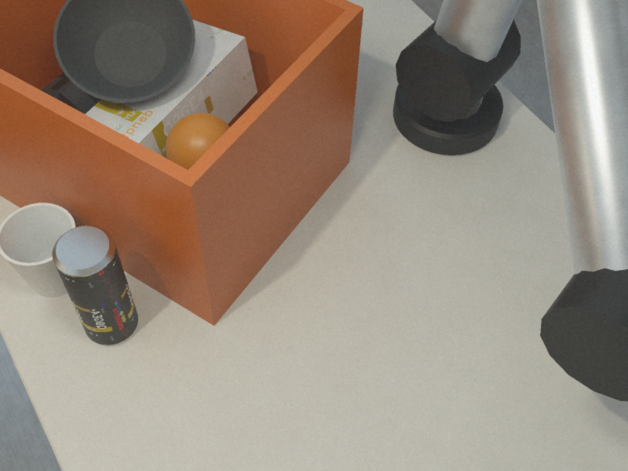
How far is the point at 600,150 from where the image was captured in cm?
57.8

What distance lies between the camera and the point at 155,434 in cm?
70.8

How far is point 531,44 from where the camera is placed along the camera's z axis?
2.133m

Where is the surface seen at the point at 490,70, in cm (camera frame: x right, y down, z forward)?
(19.0, -17.8, 83.6)

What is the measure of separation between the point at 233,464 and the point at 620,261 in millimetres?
372

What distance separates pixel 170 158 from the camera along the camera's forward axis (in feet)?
2.342

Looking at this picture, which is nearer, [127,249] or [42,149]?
[42,149]

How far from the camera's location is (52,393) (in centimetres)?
72.9

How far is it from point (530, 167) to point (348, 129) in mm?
225

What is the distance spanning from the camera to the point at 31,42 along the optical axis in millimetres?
894

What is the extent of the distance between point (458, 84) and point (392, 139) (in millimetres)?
128

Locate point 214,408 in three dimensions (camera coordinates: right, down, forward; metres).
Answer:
(-0.093, 0.162, 0.724)

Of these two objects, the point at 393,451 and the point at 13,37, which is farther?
the point at 13,37

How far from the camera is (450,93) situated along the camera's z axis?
2.751 ft

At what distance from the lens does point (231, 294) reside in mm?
775

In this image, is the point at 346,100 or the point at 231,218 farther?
the point at 346,100

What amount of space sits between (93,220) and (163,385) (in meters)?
0.174
